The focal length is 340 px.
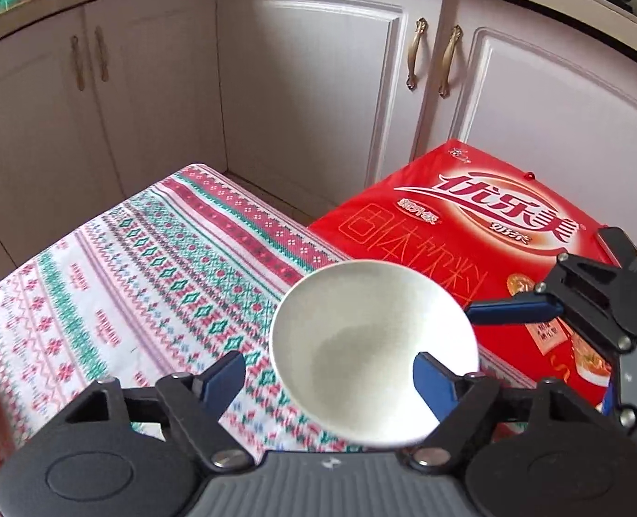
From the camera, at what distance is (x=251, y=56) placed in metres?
0.783

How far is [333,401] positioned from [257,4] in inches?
34.24

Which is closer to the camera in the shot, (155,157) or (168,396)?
(168,396)

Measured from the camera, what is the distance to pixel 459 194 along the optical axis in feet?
1.239

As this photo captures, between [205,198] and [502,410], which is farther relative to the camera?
[205,198]

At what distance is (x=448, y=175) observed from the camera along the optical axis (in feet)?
1.332

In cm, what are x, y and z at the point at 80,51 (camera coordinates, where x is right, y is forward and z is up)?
(-54.4, 53.3, 47.7)

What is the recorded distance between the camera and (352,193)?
2.756ft

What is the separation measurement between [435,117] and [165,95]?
2.277ft

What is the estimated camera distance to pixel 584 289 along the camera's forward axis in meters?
0.148

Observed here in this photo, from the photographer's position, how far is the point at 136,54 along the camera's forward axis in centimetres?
65.8

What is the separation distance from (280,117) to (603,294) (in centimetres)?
85.7

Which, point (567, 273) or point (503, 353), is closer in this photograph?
point (567, 273)

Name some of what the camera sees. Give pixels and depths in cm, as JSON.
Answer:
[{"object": "red box", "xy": [497, 229], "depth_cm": 34.1}, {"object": "counter", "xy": [141, 261], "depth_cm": 26.9}]

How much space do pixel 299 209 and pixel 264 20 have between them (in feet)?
1.812

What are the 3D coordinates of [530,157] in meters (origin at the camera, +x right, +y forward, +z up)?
(0.370, 0.507, 0.183)

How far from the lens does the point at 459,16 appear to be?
1.448 feet

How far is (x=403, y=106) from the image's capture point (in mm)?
608
